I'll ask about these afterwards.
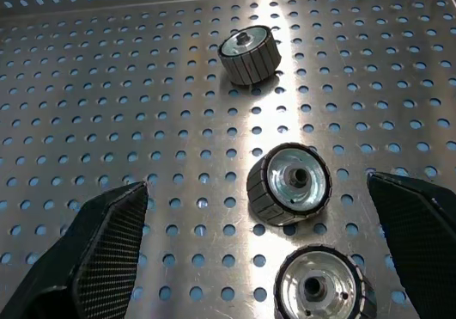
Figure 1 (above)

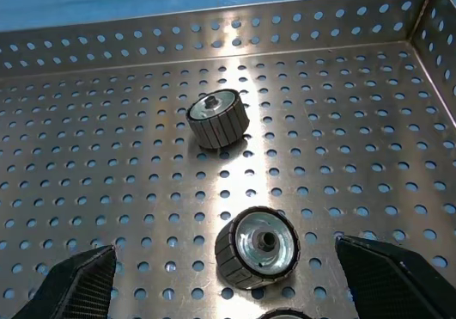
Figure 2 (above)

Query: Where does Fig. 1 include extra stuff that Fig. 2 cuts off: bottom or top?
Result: bottom
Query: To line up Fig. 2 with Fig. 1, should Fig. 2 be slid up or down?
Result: up
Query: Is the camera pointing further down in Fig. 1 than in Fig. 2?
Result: yes
